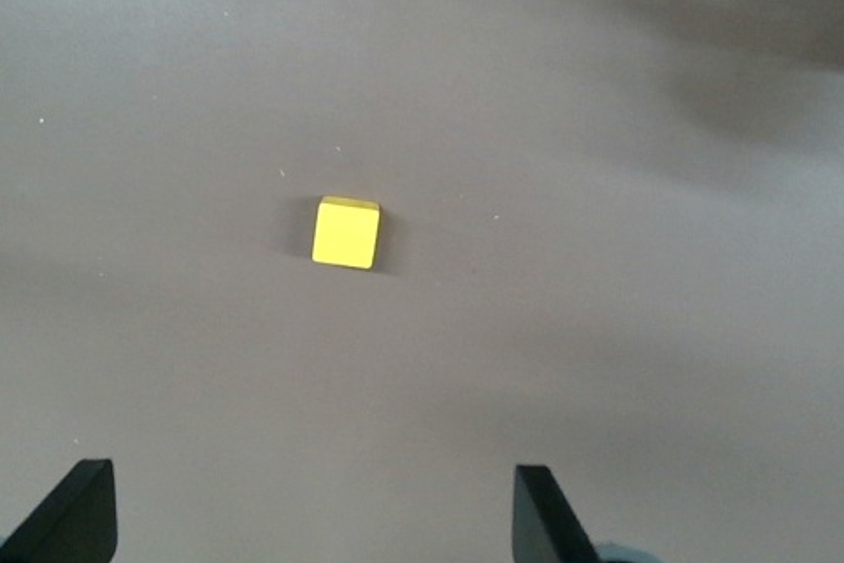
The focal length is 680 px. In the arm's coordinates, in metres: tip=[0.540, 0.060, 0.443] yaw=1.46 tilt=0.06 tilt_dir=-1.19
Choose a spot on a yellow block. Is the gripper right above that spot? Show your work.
Yellow block: at (348, 221)
Going straight down, the gripper lands at: (375, 236)
Error right in the picture ≈ -0.023 m
Error up in the picture ≈ 0.013 m
Picture right, in the arm's axes = (cos(yaw), sin(yaw)) = (cos(1.46), sin(1.46)) = (0.111, 0.994)
Picture up, in the arm's axes = (-sin(yaw), cos(yaw)) = (-0.994, 0.111)
Move = error right * picture right + error up * picture up = -0.023 * (0.111, 0.994) + 0.013 * (-0.994, 0.111) = (-0.015, -0.021) m
New position = tip + move = (0.540, 0.060) + (-0.015, -0.021) = (0.525, 0.039) m
Length of the move = sqrt((-0.015)^2 + (-0.021)^2) = 0.026 m
Lined up (within 0.02 m)? 0.026 >= 0.02, so no
